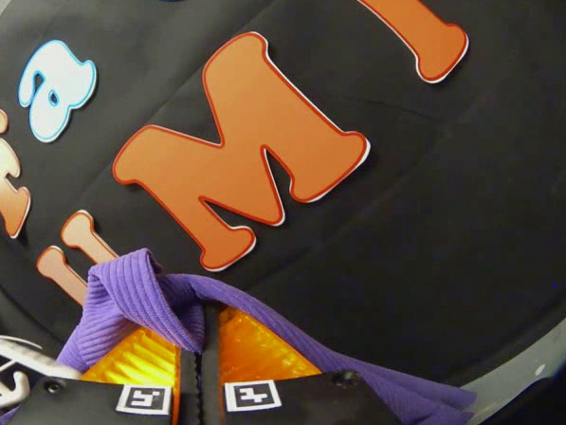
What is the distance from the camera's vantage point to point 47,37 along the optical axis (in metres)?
0.46

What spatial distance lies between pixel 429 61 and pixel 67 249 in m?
0.87

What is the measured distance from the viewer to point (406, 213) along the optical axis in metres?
0.54

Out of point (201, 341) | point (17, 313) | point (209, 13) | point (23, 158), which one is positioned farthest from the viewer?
point (17, 313)

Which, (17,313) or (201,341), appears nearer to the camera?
(201,341)

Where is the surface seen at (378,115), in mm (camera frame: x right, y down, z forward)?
(173, -176, 482)

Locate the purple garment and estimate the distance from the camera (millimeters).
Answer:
(136, 295), 108 millimeters

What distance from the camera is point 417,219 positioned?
1.779 feet

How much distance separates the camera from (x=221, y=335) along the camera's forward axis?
11.4 cm

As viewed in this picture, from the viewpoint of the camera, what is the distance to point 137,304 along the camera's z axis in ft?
0.35

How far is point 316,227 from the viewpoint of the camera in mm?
536

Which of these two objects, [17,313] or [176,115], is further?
[17,313]

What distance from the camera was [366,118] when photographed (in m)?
0.48

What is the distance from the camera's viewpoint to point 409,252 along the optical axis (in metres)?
0.56

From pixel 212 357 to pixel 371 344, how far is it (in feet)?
2.21

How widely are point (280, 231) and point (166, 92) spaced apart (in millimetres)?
347

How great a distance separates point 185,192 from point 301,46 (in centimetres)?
35.4

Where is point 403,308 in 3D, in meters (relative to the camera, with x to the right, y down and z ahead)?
(0.281, 0.245, 0.614)
